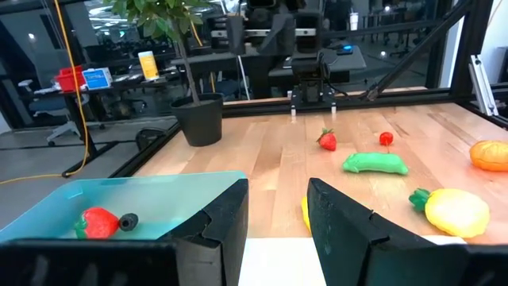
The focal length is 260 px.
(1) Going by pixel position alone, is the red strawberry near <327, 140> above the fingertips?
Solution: Yes.
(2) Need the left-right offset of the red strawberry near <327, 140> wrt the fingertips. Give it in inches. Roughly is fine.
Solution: Right: 5 inches.
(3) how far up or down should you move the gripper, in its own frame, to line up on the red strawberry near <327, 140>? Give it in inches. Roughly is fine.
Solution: Down: 4 inches.
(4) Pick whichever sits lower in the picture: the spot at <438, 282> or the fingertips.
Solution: The spot at <438, 282>.
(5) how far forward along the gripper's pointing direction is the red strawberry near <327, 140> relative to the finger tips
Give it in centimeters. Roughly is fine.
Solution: 37 centimeters.
